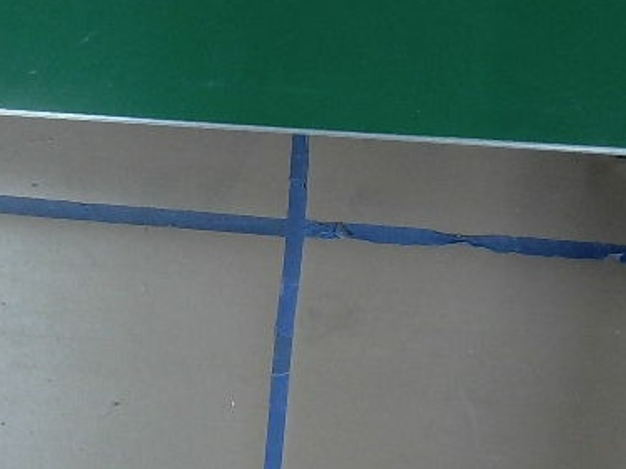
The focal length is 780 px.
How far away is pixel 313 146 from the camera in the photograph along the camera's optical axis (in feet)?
1.443

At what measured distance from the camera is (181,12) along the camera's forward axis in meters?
0.357

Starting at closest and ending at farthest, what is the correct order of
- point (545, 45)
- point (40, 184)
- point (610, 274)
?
point (545, 45) < point (40, 184) < point (610, 274)

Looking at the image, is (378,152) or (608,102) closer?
(608,102)

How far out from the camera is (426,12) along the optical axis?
36.5 centimetres

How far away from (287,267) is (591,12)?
198 millimetres

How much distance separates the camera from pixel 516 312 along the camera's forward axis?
457mm

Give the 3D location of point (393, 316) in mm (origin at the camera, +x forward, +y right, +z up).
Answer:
(452, 46, -47)

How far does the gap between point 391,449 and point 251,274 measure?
0.439ft

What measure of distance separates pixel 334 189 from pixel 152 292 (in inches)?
4.71

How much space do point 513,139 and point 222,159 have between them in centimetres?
15.7

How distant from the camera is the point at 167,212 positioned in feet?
1.434

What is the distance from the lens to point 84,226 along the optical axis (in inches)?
17.09

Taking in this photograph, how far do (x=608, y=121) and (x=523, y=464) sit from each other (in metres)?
0.210

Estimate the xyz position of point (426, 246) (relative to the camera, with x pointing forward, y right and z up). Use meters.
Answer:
(0.450, 0.064, -0.007)

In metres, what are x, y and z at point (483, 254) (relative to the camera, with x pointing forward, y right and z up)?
(0.453, 0.096, -0.012)

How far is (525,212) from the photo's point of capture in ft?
1.483

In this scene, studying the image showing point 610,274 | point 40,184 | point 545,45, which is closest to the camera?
point 545,45

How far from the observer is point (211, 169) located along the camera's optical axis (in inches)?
17.19

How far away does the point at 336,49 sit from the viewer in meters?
0.362

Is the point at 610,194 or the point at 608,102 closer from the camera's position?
the point at 608,102

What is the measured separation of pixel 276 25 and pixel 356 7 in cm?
3.7
